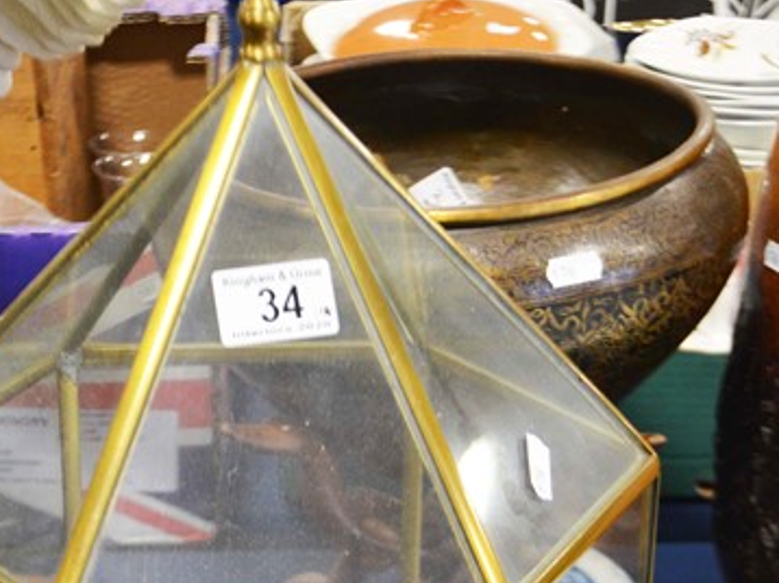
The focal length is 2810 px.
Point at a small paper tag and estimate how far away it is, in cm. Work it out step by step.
Location: (275, 303)
Edges: (216, 309), (334, 296)
Size in the image = √((334 - 216)² + (309 - 296)²) = 119 px
Actual size ≈ 4.4 cm
Distance from the camera = focal length · actual size / size in the image = 2810 · 4.4 / 119 = 103.9 cm
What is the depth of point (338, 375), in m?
1.050
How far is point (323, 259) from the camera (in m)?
1.054
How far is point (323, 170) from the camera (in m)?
1.053
